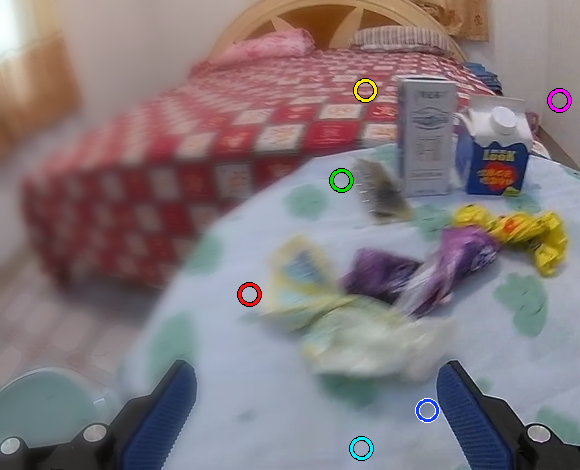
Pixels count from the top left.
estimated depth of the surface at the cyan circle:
0.154 meters
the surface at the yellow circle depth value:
0.854 meters
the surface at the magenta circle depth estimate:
1.591 meters
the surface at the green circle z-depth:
0.388 meters
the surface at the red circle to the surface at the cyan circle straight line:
0.145 meters
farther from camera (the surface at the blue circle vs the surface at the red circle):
the surface at the red circle
